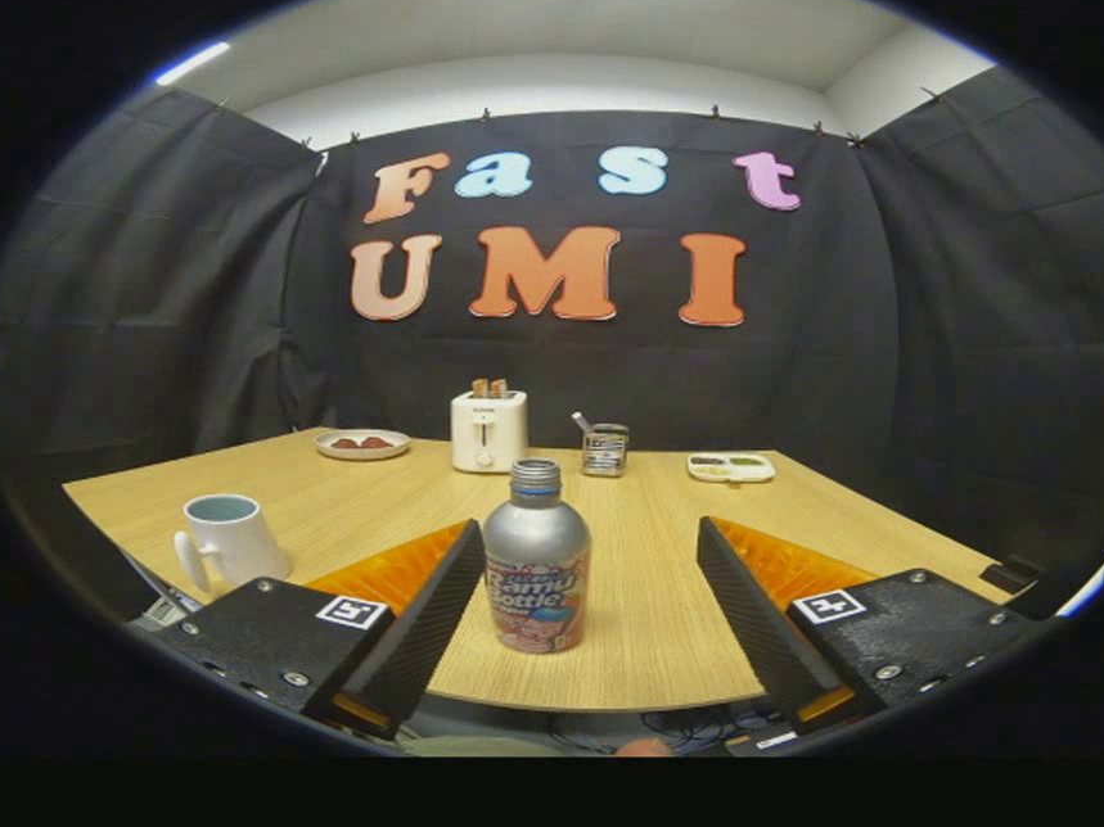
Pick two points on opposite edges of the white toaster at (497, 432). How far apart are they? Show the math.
Physical span ≈ 14.2 cm
Endpoints: (451, 432), (526, 432)
Span in pixels = 526 − 451 = 75 px
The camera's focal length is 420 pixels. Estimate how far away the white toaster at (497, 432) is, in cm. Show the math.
Distance = focal length × physical span ÷ span in pixels = 420 × 14.2 ÷ 75 = 79.5 cm
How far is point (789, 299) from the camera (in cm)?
90.8
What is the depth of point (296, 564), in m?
0.31
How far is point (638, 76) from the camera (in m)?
1.06
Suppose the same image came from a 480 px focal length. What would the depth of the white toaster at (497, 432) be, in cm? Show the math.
Distance = focal length × physical span ÷ span in pixels = 480 × 14.2 ÷ 75 = 90.9 cm
